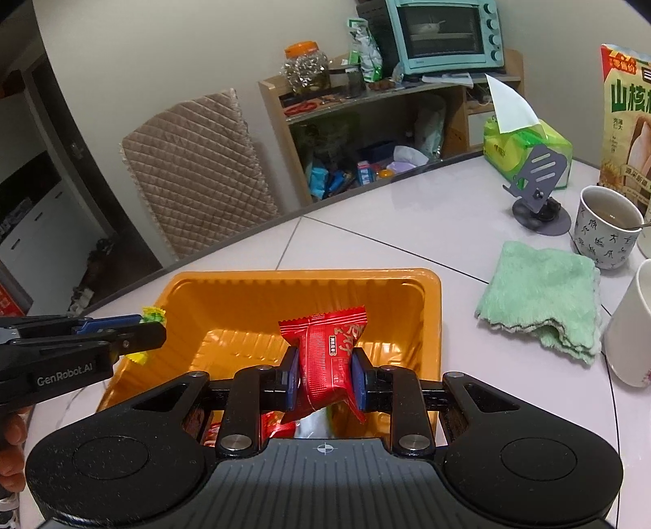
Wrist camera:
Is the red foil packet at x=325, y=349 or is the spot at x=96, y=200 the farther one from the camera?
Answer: spot at x=96, y=200
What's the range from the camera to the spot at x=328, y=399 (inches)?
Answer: 4.7
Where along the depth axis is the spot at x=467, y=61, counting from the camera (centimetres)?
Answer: 76.2
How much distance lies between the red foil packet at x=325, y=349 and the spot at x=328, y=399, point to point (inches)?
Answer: 0.9
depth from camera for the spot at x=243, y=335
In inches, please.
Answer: 12.4
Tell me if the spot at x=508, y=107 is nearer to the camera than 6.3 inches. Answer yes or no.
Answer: No
